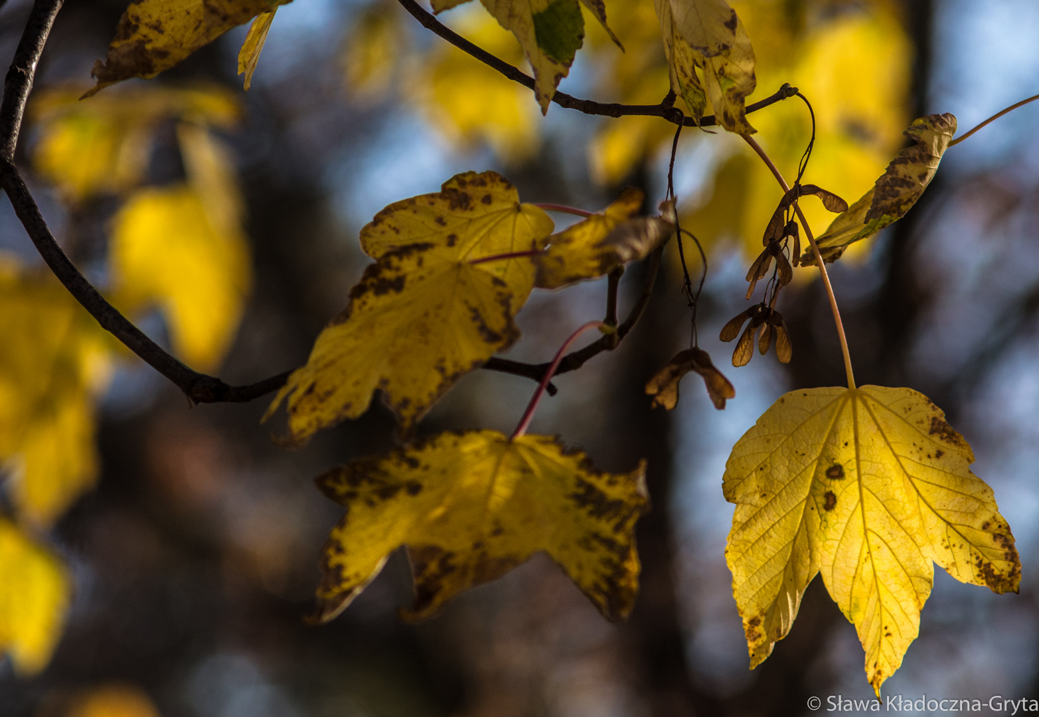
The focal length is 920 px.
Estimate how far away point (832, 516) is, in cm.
30.3
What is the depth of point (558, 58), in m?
0.25
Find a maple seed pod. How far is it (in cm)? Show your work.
Pixel: (680, 370)
Edges: (646, 384), (726, 378)
Size in the image = √((726 − 646)² + (384 − 378)²) = 80 px
Real size ≈ 2.6 cm
Distance = focal length × real size / size in the image = 920 × 2.6 / 80 = 29.9 cm
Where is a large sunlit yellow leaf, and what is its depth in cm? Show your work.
Pixel: (483, 518)
Edges: (334, 528), (645, 509)
Size in the image = √((645 − 334)² + (528 − 509)²) = 312 px
Real size ≈ 9.9 cm
Distance = focal length × real size / size in the image = 920 × 9.9 / 312 = 29.2 cm
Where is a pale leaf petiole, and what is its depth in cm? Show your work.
Pixel: (549, 377)
Edges: (510, 439), (588, 321)
Size in the image = √((588 − 510)² + (439 − 321)²) = 141 px
Real size ≈ 4.7 cm
Distance = focal length × real size / size in the image = 920 × 4.7 / 141 = 30.7 cm
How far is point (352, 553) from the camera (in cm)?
28.1
